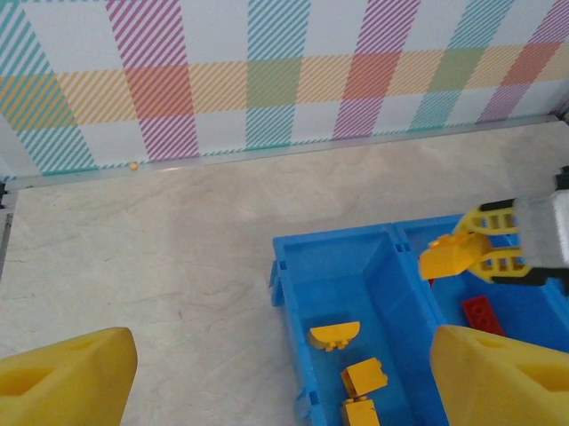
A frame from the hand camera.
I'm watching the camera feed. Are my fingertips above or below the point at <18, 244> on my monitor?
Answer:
below
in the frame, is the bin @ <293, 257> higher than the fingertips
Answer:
yes
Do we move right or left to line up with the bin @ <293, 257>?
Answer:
right
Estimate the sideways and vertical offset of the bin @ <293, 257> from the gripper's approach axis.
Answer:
right by 0.7 inches, then down by 6.5 inches
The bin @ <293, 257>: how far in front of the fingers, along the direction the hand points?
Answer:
11.6 inches
